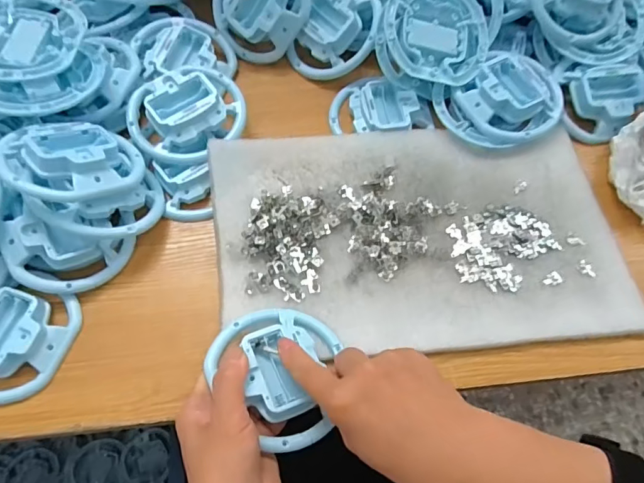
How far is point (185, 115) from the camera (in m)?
0.403
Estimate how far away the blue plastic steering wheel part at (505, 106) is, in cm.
44.0
